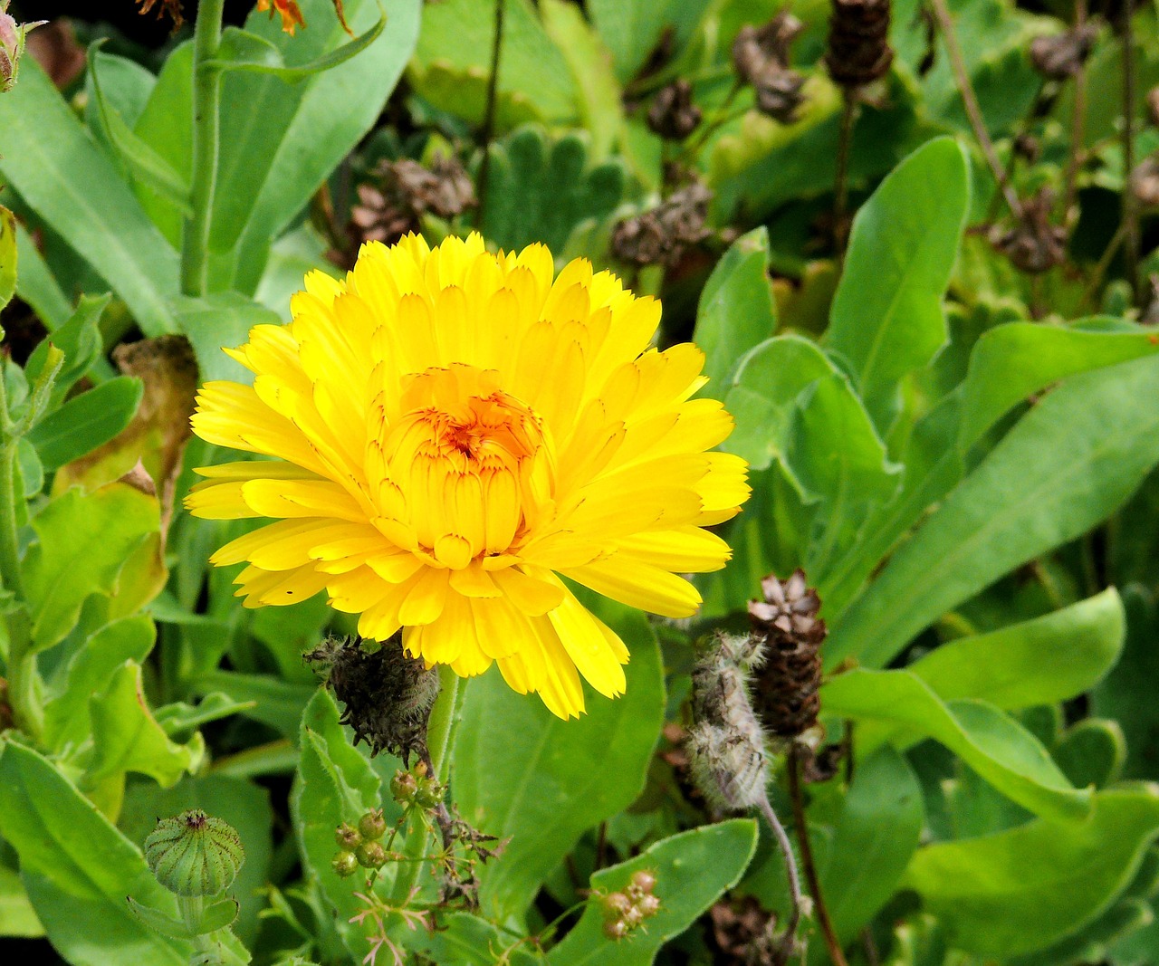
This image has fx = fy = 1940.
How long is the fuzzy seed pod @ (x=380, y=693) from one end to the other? I'd say 0.6 inches.
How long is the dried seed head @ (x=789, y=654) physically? Best guess, 0.8 inches.
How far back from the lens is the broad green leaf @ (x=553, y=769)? It's about 11.0 inches away.
